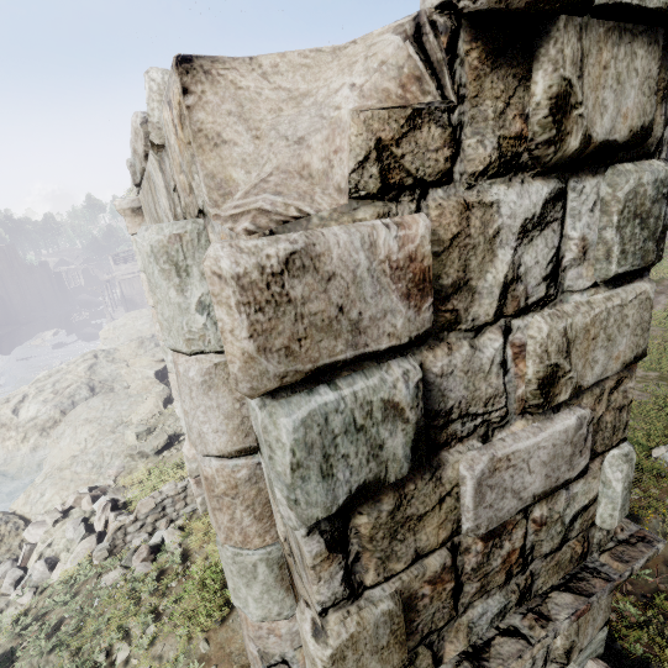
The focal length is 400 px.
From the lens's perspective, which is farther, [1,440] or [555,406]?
[1,440]

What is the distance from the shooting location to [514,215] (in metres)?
1.85

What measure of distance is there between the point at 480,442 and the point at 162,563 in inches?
289

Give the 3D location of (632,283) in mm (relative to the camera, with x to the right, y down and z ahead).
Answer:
(1818, -302, 2410)

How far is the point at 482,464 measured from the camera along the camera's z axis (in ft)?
6.70

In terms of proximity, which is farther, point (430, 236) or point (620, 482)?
point (620, 482)

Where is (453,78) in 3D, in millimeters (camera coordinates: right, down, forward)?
(459, -974, 1558)

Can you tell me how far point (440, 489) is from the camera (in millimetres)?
2035

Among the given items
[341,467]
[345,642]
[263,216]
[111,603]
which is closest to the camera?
[263,216]

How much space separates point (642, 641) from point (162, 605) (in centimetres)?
634

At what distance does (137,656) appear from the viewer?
5.54 m

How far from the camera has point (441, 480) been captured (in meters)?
2.03

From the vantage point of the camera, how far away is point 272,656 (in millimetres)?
2596

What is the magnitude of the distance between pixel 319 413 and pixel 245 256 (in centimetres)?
63

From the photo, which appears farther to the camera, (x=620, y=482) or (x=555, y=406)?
(x=620, y=482)

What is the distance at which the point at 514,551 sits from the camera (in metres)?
2.49

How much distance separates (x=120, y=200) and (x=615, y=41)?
6713 millimetres

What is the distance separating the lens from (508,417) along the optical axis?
7.08 ft

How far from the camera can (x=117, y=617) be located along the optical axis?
6026 mm

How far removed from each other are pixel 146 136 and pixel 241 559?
3340 mm

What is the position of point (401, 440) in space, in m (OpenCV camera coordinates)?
(0.30, 0.48, 1.73)

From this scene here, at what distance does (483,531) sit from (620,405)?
1.38 metres

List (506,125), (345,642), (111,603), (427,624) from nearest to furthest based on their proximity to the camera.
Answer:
1. (506,125)
2. (345,642)
3. (427,624)
4. (111,603)
